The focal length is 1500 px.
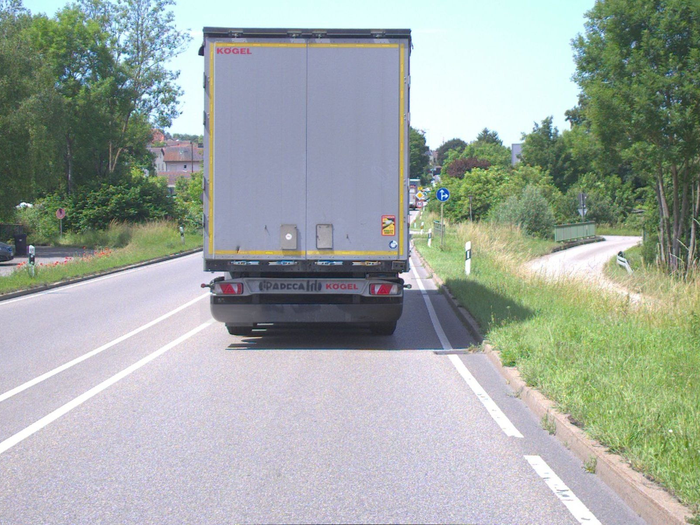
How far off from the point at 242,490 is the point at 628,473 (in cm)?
228

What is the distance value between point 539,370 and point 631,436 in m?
4.10

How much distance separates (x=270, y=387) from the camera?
47.3 feet

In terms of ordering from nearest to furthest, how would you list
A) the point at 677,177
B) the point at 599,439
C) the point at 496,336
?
the point at 599,439
the point at 496,336
the point at 677,177

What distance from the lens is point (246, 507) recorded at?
8.30 m

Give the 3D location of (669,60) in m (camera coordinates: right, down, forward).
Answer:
(12.01, -7.56, 56.32)

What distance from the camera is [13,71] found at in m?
79.9

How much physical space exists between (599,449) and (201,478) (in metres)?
2.61

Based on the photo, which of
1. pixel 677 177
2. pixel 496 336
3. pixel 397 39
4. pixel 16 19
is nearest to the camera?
pixel 397 39

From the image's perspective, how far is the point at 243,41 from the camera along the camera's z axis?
17896 mm

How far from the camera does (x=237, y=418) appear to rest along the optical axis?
1226cm

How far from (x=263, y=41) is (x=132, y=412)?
22.2 ft

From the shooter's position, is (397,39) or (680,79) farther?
(680,79)

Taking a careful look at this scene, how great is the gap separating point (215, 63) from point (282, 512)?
10.3m

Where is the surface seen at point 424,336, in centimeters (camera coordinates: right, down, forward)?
(104, 102, 2096)

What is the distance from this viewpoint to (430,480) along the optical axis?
30.4 ft

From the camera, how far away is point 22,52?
241 feet

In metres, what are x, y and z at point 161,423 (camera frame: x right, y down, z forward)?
(-1.48, 1.25, 11.75)

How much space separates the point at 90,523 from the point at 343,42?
10.9 metres

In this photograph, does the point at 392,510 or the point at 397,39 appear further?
the point at 397,39

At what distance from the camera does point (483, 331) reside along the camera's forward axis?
21.5m

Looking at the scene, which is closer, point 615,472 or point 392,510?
point 392,510

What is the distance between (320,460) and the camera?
9.96 meters
